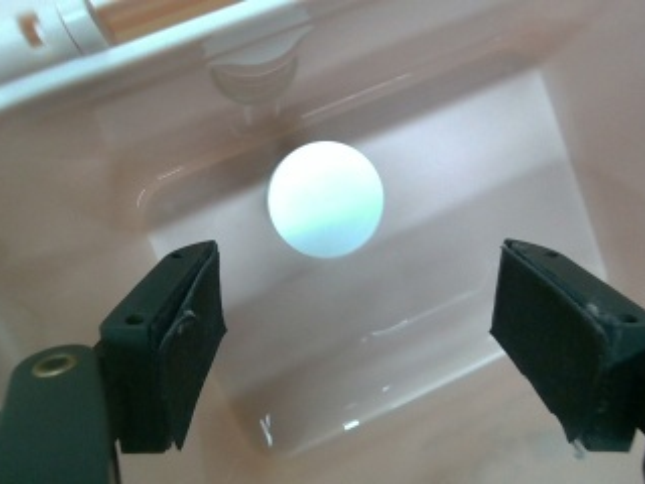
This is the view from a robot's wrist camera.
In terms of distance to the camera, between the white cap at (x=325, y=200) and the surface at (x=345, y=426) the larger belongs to the surface at (x=345, y=426).
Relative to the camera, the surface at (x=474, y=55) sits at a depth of 0.209 m.
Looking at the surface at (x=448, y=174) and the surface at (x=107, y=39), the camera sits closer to the surface at (x=107, y=39).
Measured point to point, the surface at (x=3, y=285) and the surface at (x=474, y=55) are 0.208 m apart.
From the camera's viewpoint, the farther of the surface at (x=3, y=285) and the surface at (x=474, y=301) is the surface at (x=474, y=301).
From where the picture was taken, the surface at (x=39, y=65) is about 0.071 m away.
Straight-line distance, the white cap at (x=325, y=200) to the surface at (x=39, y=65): 0.093 m.
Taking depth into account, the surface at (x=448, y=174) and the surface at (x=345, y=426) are 0.135 m apart.
